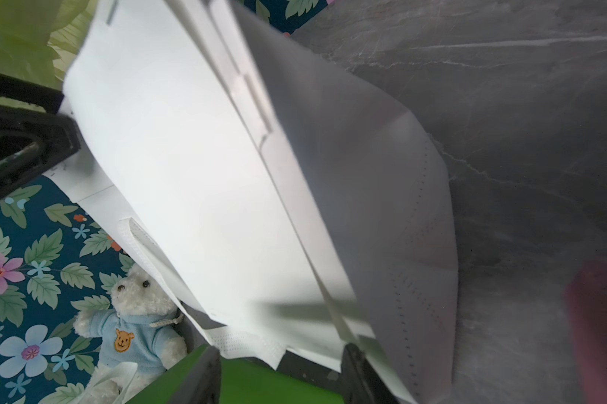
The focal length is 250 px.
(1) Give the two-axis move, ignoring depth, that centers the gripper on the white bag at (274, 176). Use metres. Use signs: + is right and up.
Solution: [-0.001, +0.068]
